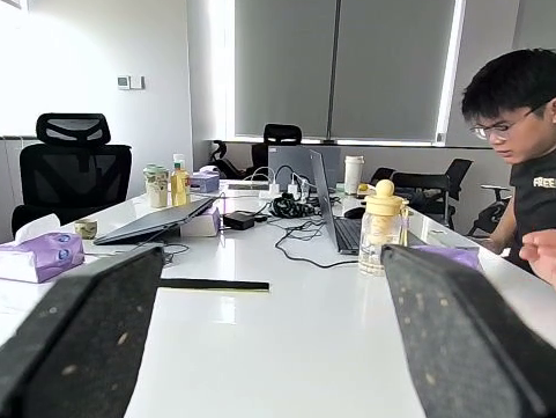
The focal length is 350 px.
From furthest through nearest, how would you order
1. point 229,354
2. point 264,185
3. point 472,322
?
point 264,185 > point 229,354 > point 472,322

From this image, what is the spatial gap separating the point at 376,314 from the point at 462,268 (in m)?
0.50

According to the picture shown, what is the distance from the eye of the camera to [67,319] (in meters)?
0.06

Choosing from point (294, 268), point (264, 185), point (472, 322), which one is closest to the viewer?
point (472, 322)

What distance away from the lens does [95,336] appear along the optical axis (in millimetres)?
67

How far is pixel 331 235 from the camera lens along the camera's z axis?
2.977ft

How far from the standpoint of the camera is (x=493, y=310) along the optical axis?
6.1 centimetres

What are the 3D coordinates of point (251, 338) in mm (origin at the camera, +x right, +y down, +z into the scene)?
(-36, 174, 461)

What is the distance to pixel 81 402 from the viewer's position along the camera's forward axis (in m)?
0.06

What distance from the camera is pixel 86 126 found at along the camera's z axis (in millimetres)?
1615

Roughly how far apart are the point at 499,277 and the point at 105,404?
815 millimetres

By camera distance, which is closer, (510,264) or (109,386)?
(109,386)

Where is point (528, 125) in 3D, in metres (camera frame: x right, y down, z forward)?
(0.527, -0.174, 0.747)

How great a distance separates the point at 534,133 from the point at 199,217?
2.558ft

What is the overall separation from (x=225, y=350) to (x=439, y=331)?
407mm

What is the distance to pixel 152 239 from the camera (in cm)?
85.7

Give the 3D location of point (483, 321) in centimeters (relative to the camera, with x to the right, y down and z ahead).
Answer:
(3.6, 1.9, 5.9)

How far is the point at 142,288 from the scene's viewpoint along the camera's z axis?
0.09m

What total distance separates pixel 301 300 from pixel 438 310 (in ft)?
1.71

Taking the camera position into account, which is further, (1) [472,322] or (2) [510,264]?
(2) [510,264]

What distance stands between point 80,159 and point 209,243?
3.650ft

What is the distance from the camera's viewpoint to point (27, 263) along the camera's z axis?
60.1 centimetres

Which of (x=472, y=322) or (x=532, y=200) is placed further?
(x=532, y=200)
